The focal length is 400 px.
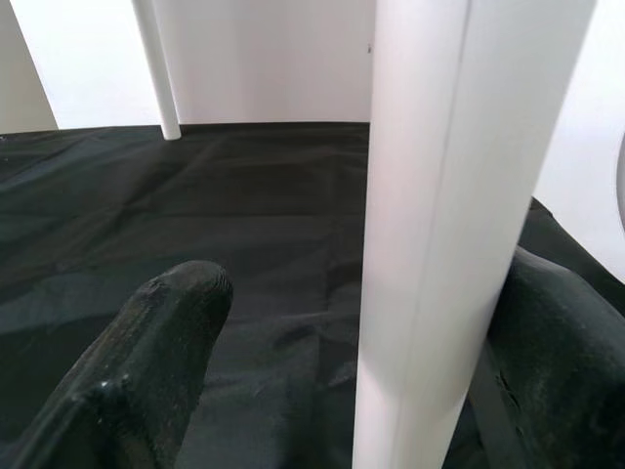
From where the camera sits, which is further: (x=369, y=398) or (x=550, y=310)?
(x=369, y=398)

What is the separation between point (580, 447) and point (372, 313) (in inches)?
1.57

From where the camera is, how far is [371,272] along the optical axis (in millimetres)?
81

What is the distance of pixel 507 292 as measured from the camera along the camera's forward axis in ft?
0.261

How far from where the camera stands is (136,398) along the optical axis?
0.059 meters

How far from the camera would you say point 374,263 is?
79 millimetres

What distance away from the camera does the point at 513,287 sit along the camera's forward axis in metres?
0.078

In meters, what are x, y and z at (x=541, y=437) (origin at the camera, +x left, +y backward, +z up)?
(-0.040, -0.070, -0.037)

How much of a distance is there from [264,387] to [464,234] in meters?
0.126

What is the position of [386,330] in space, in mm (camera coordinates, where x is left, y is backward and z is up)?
(-15, -82, -21)

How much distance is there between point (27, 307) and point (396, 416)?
21.3cm

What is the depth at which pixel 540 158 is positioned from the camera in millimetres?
64

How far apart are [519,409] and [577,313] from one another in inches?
0.91

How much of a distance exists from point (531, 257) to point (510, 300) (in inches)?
0.40

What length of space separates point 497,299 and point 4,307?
24.6 centimetres

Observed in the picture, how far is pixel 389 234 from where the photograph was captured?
0.239 feet

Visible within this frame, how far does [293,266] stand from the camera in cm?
25.6

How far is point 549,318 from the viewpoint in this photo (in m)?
0.069

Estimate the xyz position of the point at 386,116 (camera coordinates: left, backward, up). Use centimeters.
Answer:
(-1.2, -6.7, 1.9)
